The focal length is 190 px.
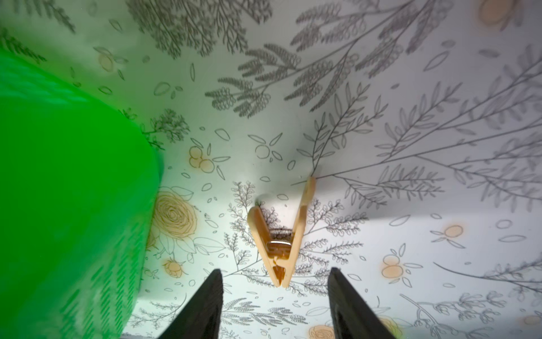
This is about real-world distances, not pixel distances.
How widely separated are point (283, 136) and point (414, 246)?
10.0 cm

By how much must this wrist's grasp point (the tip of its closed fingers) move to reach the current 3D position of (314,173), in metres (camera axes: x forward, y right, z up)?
(0.011, 0.023, 0.049)

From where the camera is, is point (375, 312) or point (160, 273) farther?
point (160, 273)

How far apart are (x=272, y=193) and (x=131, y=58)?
0.330 feet

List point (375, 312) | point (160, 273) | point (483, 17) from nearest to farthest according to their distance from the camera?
1. point (483, 17)
2. point (375, 312)
3. point (160, 273)

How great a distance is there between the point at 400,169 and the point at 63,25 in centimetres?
18.5

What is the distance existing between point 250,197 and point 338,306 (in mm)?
70

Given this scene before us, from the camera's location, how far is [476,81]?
0.258 ft

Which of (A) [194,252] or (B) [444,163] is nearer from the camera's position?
(B) [444,163]

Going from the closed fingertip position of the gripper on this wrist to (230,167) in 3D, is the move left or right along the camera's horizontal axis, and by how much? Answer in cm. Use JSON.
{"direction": "left", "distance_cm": 2.7}

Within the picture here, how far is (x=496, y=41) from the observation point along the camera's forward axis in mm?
73

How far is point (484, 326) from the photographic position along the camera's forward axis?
5.17 inches

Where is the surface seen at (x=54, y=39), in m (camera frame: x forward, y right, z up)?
(0.100, -0.116, 0.065)

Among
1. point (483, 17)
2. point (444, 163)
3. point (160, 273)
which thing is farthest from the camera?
point (160, 273)

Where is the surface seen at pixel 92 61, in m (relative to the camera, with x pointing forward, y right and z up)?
(0.102, -0.097, 0.055)

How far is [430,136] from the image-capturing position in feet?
0.293

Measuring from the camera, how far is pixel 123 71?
0.332 ft

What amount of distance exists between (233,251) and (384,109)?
0.420 ft

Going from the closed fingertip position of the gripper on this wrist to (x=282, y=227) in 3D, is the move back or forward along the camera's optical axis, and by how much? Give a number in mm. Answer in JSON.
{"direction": "forward", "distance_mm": 30}

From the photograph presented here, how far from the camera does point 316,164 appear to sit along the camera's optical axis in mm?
104

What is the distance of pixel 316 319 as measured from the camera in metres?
0.158

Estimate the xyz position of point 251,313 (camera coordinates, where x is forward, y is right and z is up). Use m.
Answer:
(0.170, -0.020, -0.120)

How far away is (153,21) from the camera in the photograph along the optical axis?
8.9 centimetres

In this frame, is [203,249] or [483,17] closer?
[483,17]

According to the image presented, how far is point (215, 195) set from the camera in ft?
0.404

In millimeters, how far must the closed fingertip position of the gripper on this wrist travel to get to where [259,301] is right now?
85

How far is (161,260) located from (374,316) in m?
0.163
